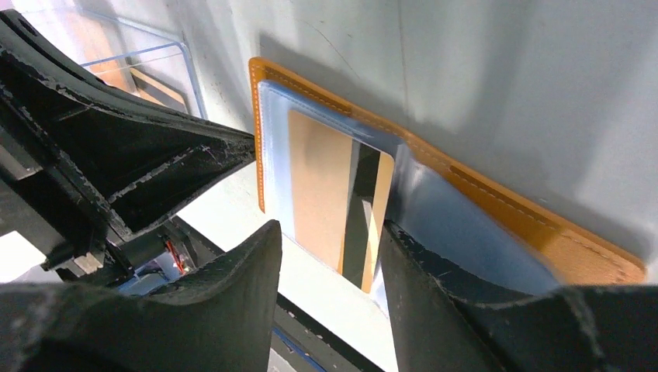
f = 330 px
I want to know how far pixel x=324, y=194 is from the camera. 6.1 in
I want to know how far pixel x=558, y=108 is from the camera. 3.3 in
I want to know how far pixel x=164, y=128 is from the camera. 6.2 in
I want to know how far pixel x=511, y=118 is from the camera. 3.7 in
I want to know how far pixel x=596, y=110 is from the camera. 3.1 in
